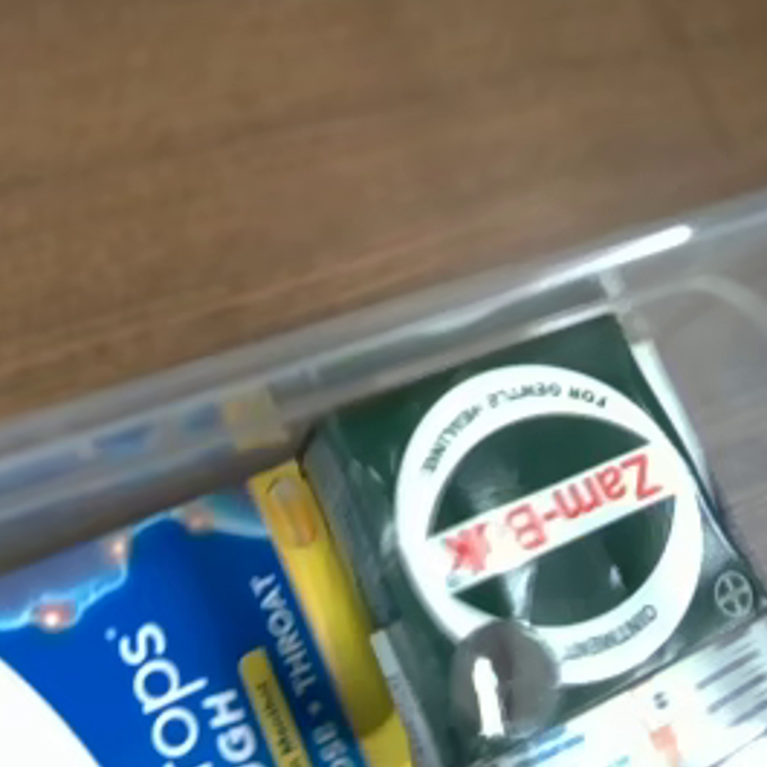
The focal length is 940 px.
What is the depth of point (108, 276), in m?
0.232
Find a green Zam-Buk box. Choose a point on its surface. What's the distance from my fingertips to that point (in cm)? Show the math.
Where the fingertips would meet: at (346, 656), depth: about 9.5 cm
Green Zam-Buk box: at (505, 479), depth: about 16.4 cm
Forward = object depth - fingertip depth = 16.4 - 9.5 = 6.9 cm
Right of the fingertips: about 2.7 cm
Down from the fingertips: about -0.7 cm
Total distance = sqrt(forward^2 + right^2 + down^2) = sqrt(6.9^2 + 2.7^2 + (-0.7)^2) = 7.4 cm
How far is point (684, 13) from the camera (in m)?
0.327
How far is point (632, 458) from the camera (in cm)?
17.1
